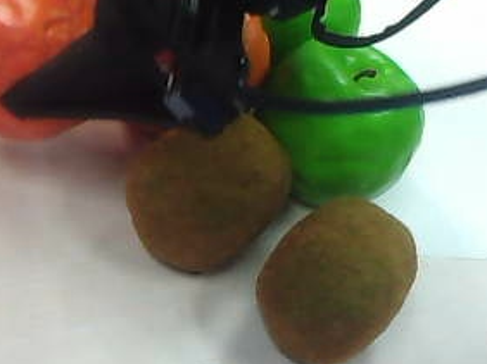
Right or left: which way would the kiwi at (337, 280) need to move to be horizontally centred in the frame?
Left.
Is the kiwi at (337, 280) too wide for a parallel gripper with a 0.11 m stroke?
No.
